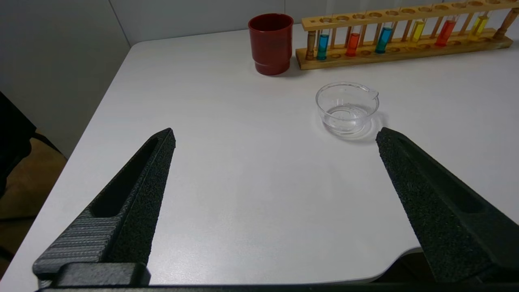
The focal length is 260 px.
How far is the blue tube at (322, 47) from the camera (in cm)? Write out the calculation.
Actual size ≈ 4.5 cm
Endpoints: (321, 59), (324, 34)
Size in the image = √((324 − 321)² + (59 − 34)²) = 25 px
Depth = focal length × actual size ÷ size in the image = 260 × 4.5 ÷ 25 = 46.8 cm
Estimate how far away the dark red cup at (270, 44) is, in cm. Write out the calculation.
Actual size ≈ 7.2 cm
Endpoints: (251, 44), (291, 44)
Size in the image = 291 − 251 = 40 px
Depth = focal length × actual size ÷ size in the image = 260 × 7.2 ÷ 40 = 46.8 cm
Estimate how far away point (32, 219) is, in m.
1.386
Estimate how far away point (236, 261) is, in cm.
27.2
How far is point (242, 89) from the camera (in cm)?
47.3
